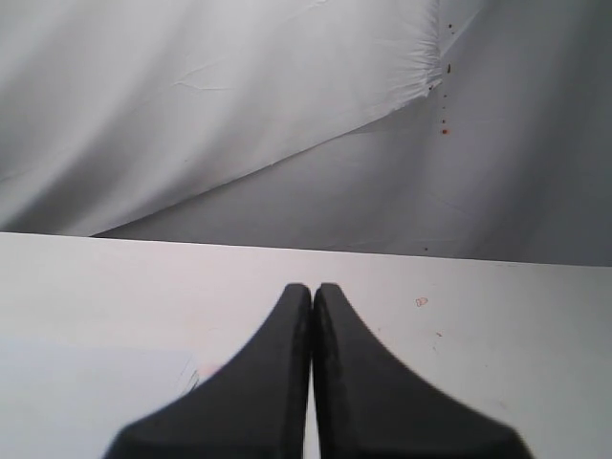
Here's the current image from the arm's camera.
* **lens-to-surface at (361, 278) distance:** 63 cm
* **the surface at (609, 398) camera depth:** 43 cm
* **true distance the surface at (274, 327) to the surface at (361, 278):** 55 cm
